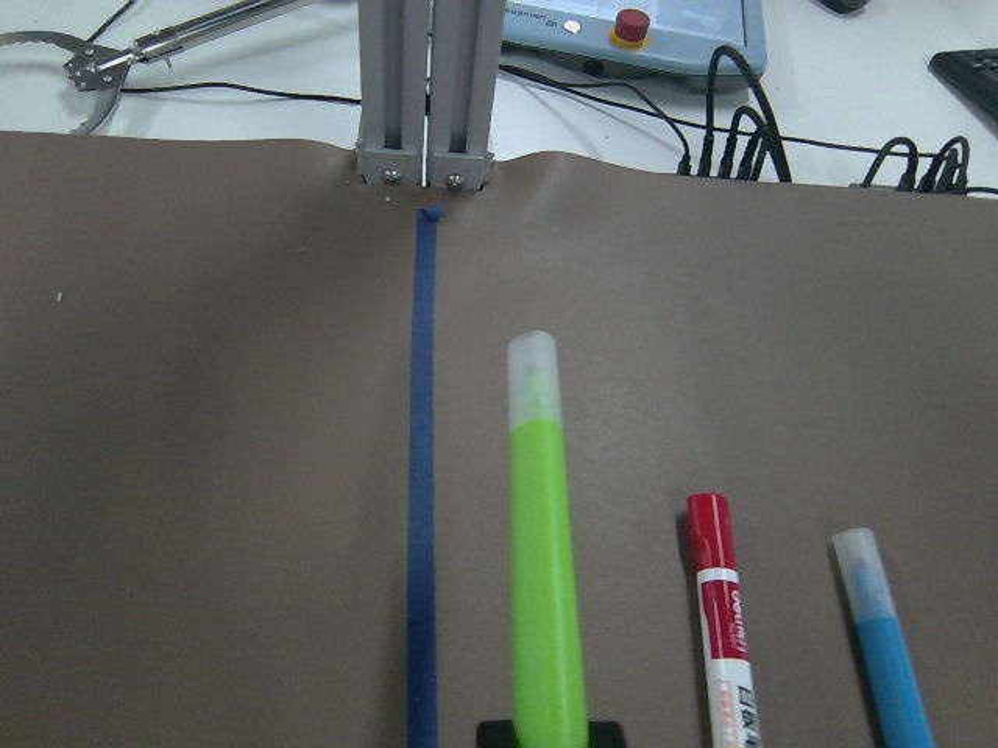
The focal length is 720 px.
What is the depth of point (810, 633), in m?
0.276
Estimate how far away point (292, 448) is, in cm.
29.4
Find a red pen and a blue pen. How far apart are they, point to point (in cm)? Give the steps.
Red pen: at (722, 619), depth ≈ 26.1 cm
Blue pen: at (881, 639), depth ≈ 26.6 cm
Gap across the image ≈ 6.1 cm
Depth gap = 26.6 - 26.1 = 0.5 cm
Distance = √(gap across the image² + depth gap²) = √(6.1² + 0.5²) = 6.1 cm
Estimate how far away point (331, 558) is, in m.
0.271
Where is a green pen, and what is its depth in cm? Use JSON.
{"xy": [549, 684], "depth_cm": 13.9}
